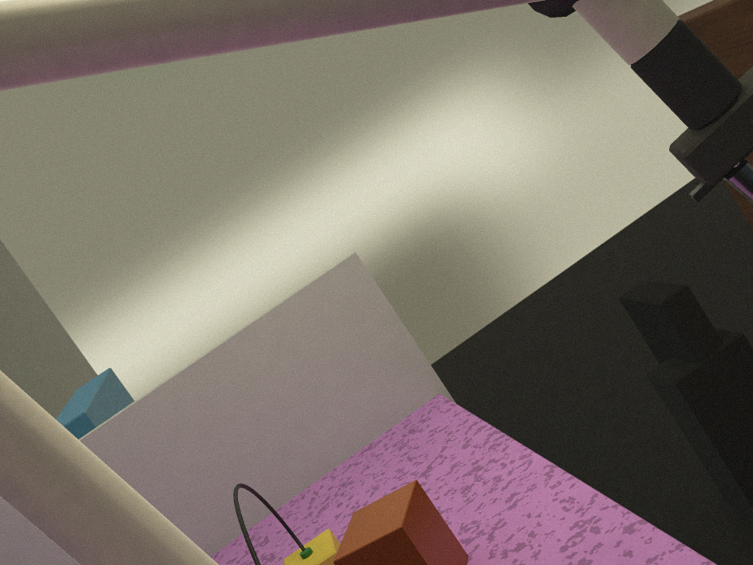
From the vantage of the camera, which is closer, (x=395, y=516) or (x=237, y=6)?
(x=237, y=6)

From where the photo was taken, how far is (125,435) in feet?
4.18

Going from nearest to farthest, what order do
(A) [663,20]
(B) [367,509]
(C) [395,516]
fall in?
(A) [663,20] < (C) [395,516] < (B) [367,509]

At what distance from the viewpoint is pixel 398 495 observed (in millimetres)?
839

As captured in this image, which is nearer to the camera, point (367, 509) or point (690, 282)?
point (367, 509)

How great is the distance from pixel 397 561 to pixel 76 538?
0.36m

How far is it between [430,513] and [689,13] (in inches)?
61.21

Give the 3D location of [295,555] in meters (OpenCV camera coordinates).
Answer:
(-0.079, 0.265, 1.005)

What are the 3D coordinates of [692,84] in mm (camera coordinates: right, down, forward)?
(194, -121, 635)

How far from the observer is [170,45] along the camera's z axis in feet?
1.70

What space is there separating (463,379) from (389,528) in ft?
12.86

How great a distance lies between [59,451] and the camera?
1.534 feet

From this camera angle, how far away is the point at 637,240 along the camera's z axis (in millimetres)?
5038

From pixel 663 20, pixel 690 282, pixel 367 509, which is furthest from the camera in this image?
pixel 690 282

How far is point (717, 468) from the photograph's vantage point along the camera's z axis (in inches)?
90.11

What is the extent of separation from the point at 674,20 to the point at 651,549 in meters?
0.35

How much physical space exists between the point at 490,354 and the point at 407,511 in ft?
13.14

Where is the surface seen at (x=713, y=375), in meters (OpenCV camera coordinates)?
(0.720, 0.199, 2.207)

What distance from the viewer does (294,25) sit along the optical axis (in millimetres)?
544

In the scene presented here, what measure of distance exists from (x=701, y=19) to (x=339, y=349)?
1.08 metres

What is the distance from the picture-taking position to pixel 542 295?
5180 millimetres

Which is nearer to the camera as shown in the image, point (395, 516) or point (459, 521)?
point (395, 516)

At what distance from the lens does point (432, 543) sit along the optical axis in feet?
2.65
